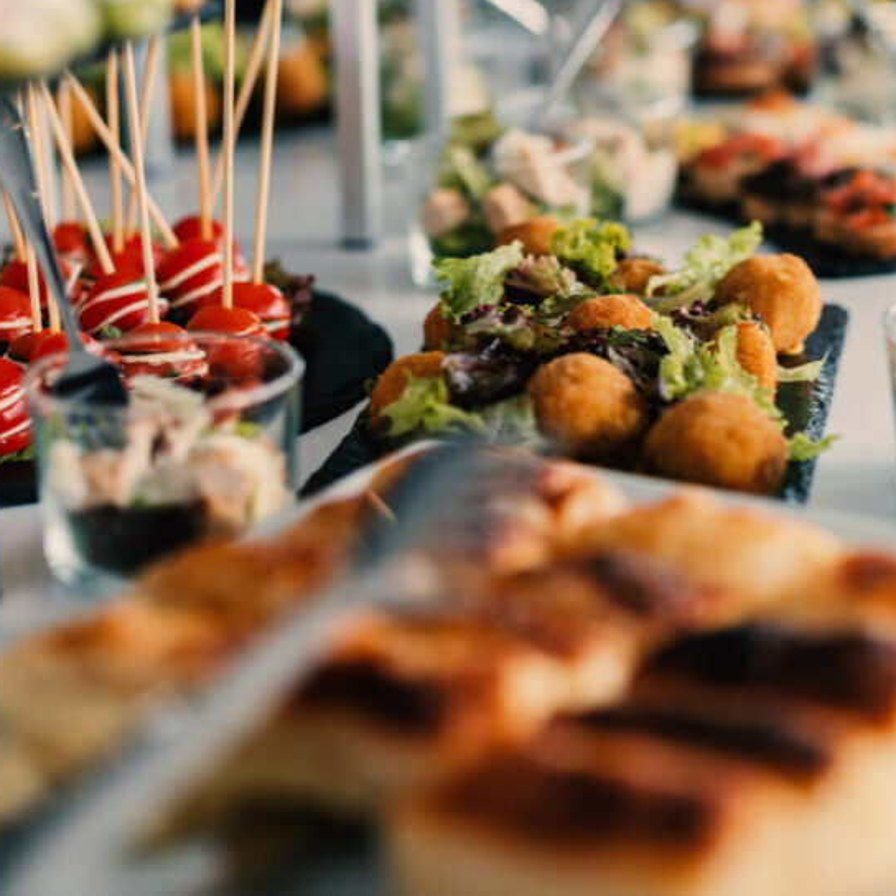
Operator: What's the depth to the appetizer platter at (621,361)? Answer in metres.
Robot: Somewhere near 0.816 m.
Operator: From where this photo was taken, how far away is the dark serving plate at (789,402)? Answer in metres.
Robot: The depth is 0.871 m.
Operator: Where along the depth axis is the wooden toothpick in food at (228,50), counting from the camera? Answer in metres.
Robot: The camera is 0.895 m from the wooden toothpick in food at (228,50).
Operator: In terms of depth, which comes first from the camera: the point at (462,689) or the point at (519,341)?
Robot: The point at (462,689), by the look of it.
Operator: Find the depth of the point at (773,280). Answer in metres.
Robot: Approximately 0.914 m.
Operator: the depth at the point at (5,725)? Answer in metres.
Robot: 0.598 m, roughly.
